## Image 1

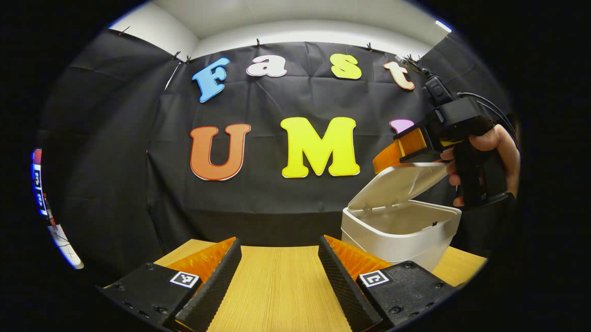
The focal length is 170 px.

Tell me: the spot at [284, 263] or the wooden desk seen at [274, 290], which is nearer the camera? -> The wooden desk seen at [274, 290].
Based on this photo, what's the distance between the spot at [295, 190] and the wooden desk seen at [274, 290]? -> 42.0 cm.
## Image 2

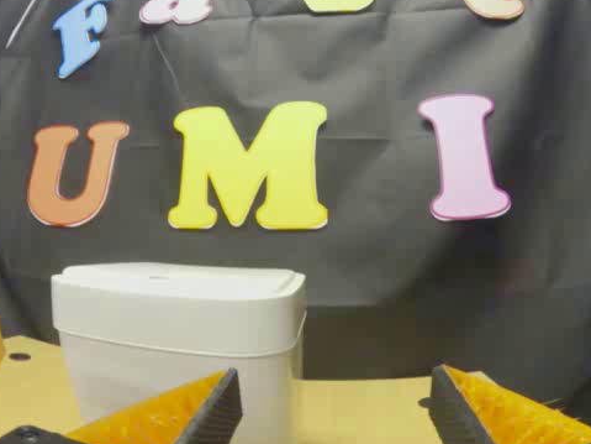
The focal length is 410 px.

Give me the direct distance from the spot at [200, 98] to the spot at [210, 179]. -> 23.0 cm.
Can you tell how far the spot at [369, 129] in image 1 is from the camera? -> 70.5 cm.
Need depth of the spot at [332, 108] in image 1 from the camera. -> 70.9 cm.
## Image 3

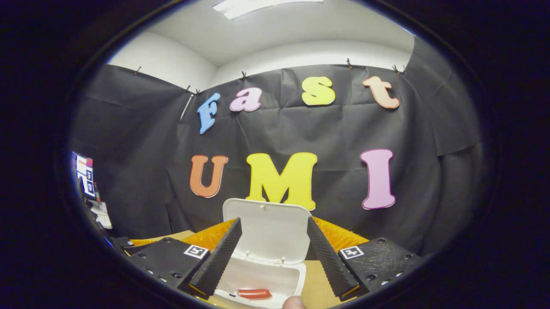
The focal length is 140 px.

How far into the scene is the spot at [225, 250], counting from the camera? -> 8.5 cm.
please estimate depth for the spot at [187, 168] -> 83.9 cm.
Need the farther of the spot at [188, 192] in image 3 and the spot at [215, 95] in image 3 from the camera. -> The spot at [215, 95] in image 3.
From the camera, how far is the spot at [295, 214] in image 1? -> 59.3 cm.
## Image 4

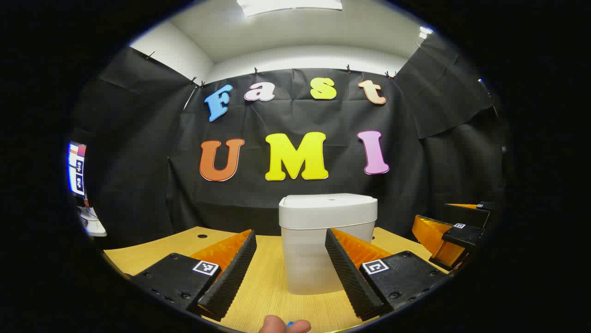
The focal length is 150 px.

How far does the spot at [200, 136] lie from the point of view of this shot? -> 80.9 cm.
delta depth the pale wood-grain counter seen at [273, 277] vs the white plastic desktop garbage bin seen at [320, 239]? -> 10.1 cm.
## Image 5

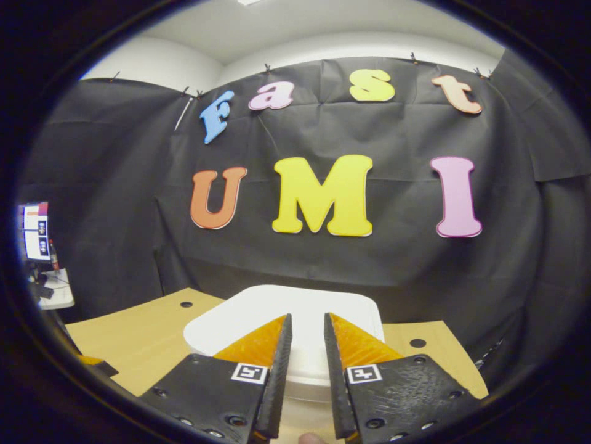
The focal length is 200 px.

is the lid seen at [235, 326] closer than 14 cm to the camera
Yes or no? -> No.
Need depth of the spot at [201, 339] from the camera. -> 14.2 cm.
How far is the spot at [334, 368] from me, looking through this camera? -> 7.0 cm.
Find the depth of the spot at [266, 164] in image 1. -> 64.4 cm.
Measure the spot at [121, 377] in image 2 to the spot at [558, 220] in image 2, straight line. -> 82.3 cm.
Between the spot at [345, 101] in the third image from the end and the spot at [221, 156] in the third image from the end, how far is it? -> 80.1 cm.
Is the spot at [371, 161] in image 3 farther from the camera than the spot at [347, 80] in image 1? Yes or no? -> No.
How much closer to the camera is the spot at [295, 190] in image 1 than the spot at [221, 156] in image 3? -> 15.0 cm.
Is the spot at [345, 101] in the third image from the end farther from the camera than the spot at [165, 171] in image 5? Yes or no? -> No.
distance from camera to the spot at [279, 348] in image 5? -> 9.5 cm.
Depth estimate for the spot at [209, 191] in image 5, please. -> 83.8 cm.
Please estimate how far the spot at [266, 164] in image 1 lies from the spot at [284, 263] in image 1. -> 43.0 cm.
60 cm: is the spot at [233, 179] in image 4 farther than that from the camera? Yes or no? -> Yes.
